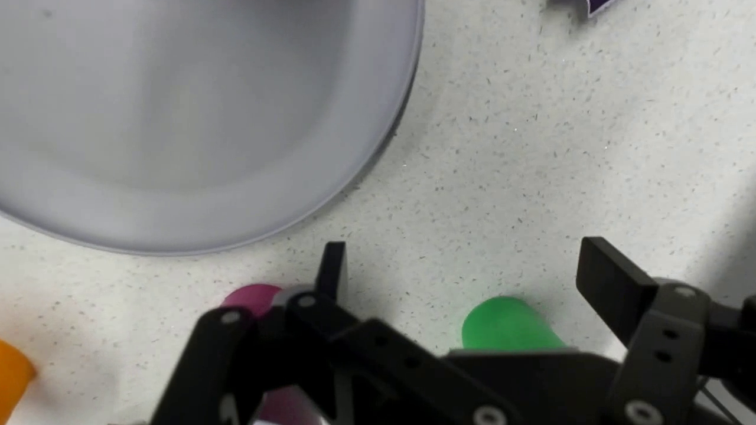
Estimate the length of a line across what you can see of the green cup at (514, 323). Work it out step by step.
Physical size ≈ 5.7 cm
Endpoints: (464, 322), (549, 325)
Apparent size = √((549 − 464)² + (325 − 322)²) = 85 px
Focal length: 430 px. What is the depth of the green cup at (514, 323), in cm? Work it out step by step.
Distance = focal length × physical size / apparent size = 430 × 5.7 / 85 = 28.8 cm
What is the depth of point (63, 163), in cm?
22.8
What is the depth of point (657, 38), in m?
0.249
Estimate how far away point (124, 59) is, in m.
0.213
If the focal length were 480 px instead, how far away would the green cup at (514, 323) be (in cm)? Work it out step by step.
Distance = focal length × physical size / apparent size = 480 × 5.7 / 85 = 32.2 cm
